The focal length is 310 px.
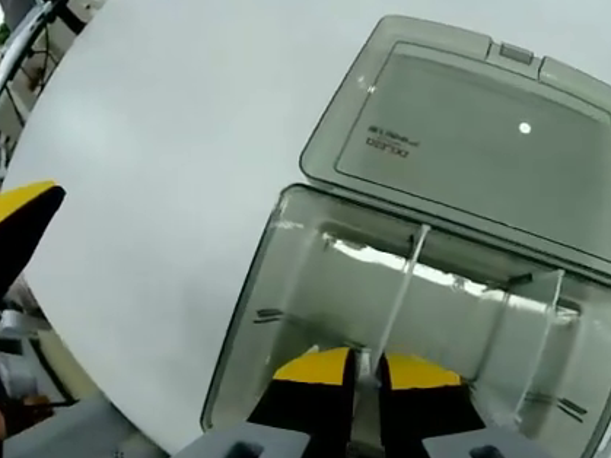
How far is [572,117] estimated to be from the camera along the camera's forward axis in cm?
10.7

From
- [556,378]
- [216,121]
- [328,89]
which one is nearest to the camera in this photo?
[556,378]

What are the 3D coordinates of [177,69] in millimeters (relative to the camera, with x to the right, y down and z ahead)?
(-123, -138, 235)

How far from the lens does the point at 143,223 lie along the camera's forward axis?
0.20m

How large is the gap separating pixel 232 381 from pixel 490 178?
14.1 cm

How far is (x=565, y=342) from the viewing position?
4.21 inches

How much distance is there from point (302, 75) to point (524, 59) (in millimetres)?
140

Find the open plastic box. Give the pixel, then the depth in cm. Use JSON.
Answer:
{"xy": [241, 337], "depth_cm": 11.9}

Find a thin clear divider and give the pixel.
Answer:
(401,279)

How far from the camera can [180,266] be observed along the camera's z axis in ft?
0.60

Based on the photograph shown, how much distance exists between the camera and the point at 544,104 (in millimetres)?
114

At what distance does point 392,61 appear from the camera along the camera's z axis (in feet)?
0.47

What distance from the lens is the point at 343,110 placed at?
13.7 centimetres

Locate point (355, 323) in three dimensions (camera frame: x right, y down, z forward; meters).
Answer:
(0.023, 0.046, 0.144)

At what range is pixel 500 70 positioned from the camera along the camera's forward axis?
0.410ft

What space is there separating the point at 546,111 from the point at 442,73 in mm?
59

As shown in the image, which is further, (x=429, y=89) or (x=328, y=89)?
(x=328, y=89)

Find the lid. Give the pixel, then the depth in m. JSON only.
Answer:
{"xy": [484, 134], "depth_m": 0.120}

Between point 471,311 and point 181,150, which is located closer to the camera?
point 471,311

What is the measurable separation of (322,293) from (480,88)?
133 mm
